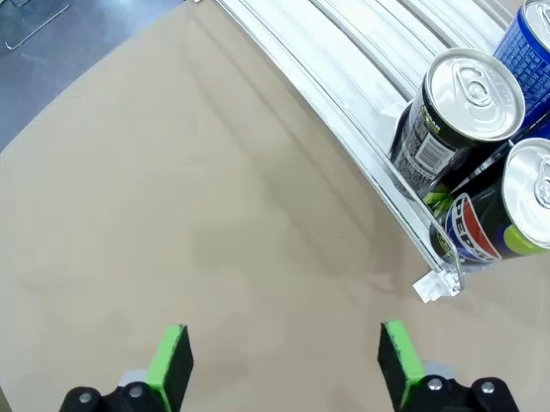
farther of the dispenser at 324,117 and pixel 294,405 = dispenser at 324,117
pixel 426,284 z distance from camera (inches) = 9.4
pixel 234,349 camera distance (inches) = 10.0
